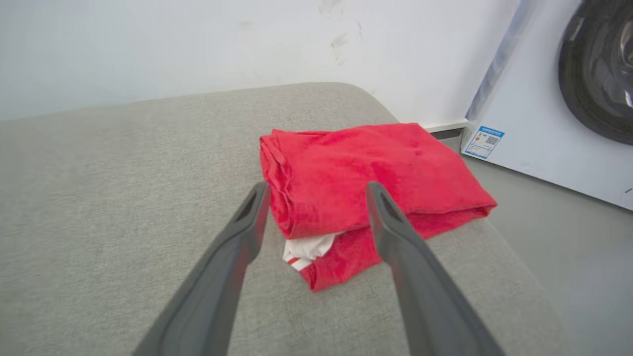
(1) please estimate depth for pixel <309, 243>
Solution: 0.179 m.
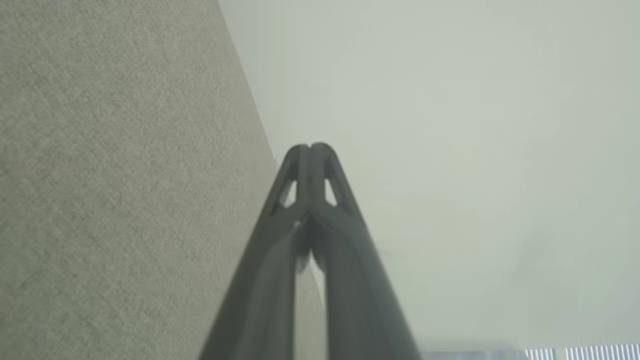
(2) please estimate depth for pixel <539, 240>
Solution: 0.893 m.
